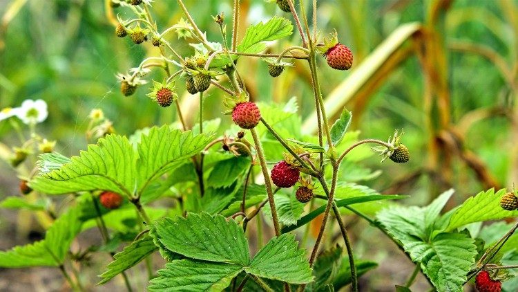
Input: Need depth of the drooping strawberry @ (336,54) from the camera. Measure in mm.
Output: The drooping strawberry @ (336,54) sits 362 millimetres from the camera.
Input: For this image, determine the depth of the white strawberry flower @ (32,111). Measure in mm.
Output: The depth of the white strawberry flower @ (32,111) is 518 millimetres.
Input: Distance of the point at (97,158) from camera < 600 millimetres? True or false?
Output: True.
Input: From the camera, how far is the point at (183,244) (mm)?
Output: Along the camera's viewing axis, the point at (183,244) is 383 millimetres out.
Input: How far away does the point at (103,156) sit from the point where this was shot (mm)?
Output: Measured from the camera, the point at (103,156) is 403 millimetres away.
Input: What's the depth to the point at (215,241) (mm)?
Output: Measured from the camera, the point at (215,241) is 382 millimetres away.
